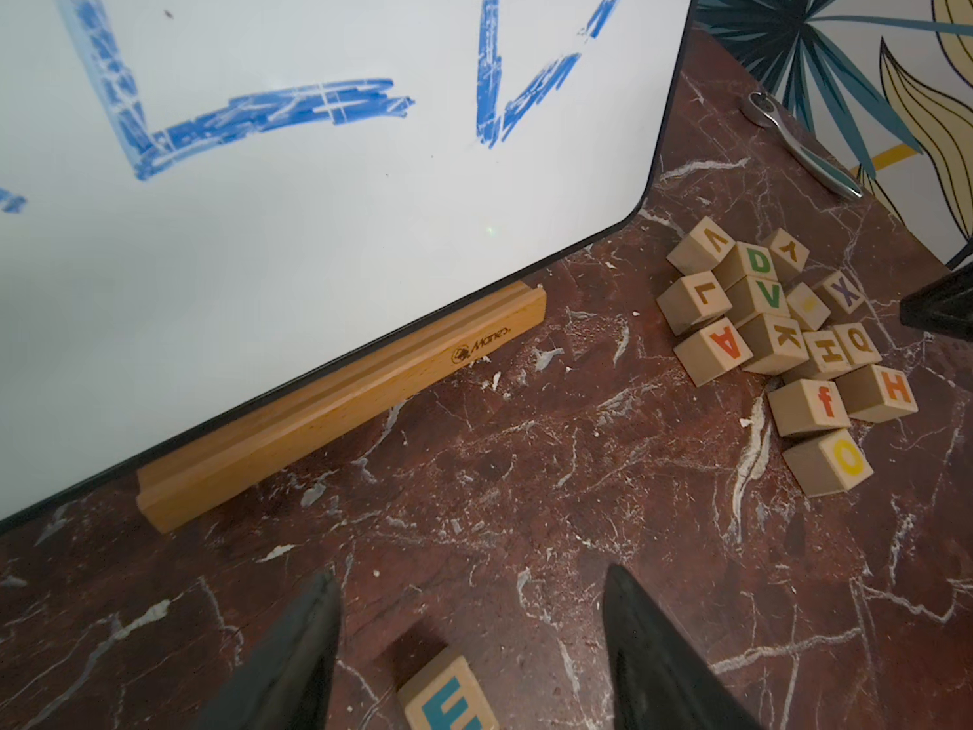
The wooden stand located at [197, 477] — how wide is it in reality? About 1.0 in, judging by the image.
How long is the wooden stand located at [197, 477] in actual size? I'd guess 7.4 in.
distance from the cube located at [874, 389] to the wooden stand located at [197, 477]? That's roughly 16.5 in.
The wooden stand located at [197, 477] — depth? About 6.3 in.
